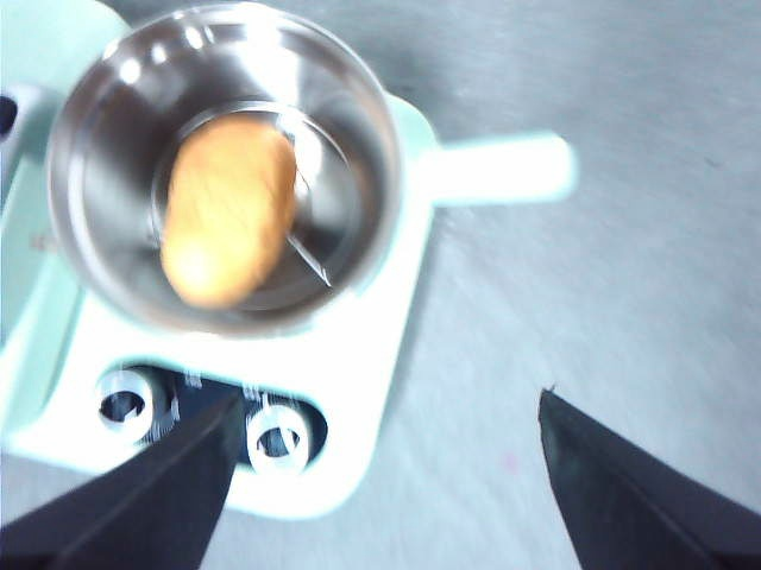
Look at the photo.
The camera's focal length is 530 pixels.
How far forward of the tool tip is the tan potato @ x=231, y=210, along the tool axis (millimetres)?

around 124 millimetres

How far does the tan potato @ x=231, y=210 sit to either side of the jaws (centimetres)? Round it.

7 centimetres to the left

